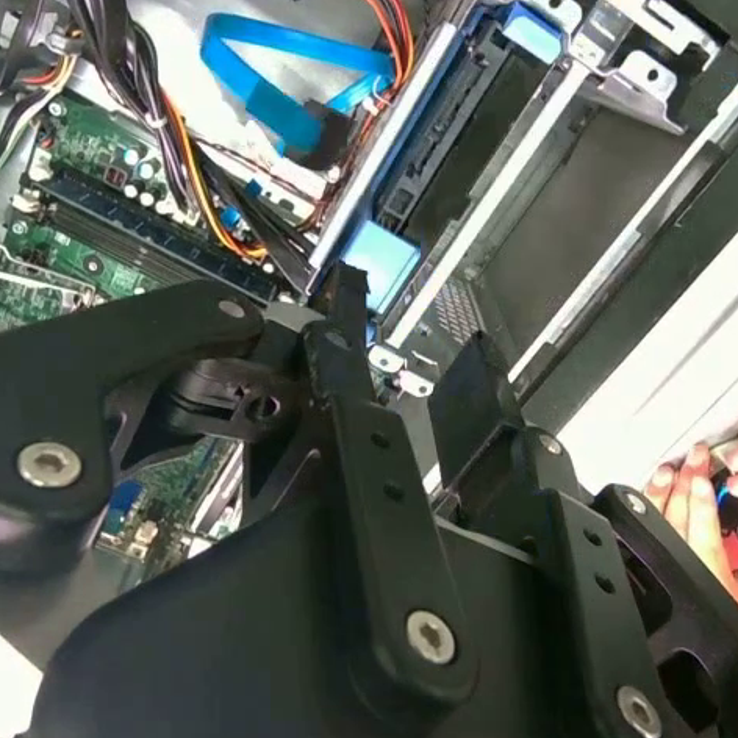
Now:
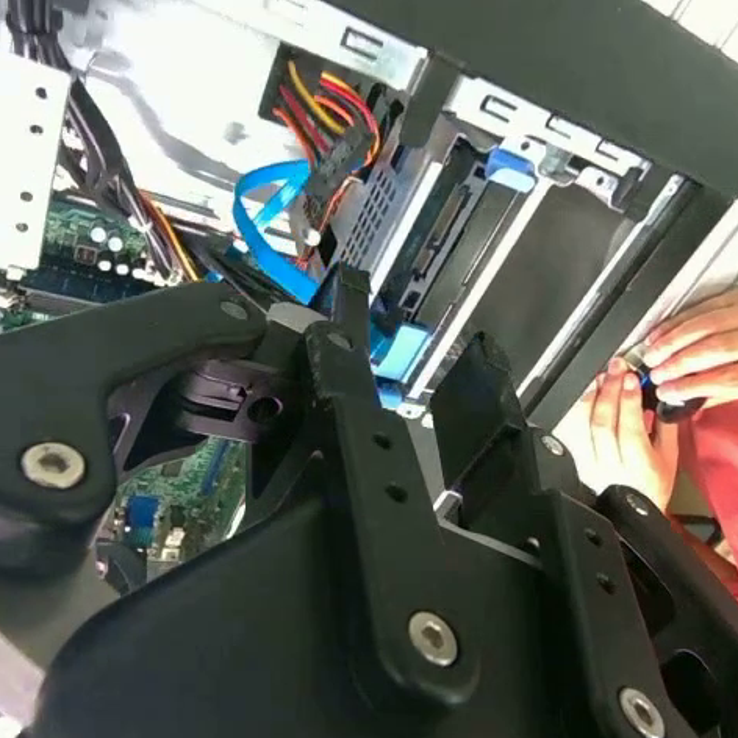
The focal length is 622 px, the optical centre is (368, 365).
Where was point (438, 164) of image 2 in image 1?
[452, 27]
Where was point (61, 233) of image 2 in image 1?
[99, 152]
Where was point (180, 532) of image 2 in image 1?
[153, 527]
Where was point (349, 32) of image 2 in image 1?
out of view
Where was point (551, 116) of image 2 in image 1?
out of view
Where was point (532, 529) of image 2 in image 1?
on the gripper
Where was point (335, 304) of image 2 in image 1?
on the gripper
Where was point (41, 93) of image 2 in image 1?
out of view
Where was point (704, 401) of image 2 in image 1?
out of view
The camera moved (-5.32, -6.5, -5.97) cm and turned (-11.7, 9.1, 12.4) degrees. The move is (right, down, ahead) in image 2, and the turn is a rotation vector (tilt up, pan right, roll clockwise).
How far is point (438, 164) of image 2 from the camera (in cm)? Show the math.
In image 1: (452, 27)
Lens distortion: small
Corrected for the turn = (452, 27) rotated by (11.7, -9.1, -12.4) degrees = (257, -162)
Parallax in y = -162 − 164 = -326 px
Pixels from centre = -162 − 365 = -527 px
Depth = (focal length × move down − pixels from centre × move ahead) ÷ parallax = (622 × (-6.5) − (-527) × (-5.97)) ÷ (-326) = (-4043 − 3146.19) ÷ (-326) = -7189.19 ÷ (-326) = 22.1 cm
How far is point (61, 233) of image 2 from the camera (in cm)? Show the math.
In image 1: (99, 152)
Lens distortion: small
Corrected for the turn = (99, 152) rotated by (11.7, -9.1, -12.4) degrees = (-125, 58)
Parallax in x = -125 − 61 = -186 px
Pixels from centre = -125 − 368 = -493 px
Depth = (focal length × move right − pixels from centre × move ahead) ÷ parallax = (622 × (-5.32) − (-493) × (-5.97)) ÷ (-186) = (-3309.04 − 2943.21) ÷ (-186) = -6252.25 ÷ (-186) = 33.6 cm
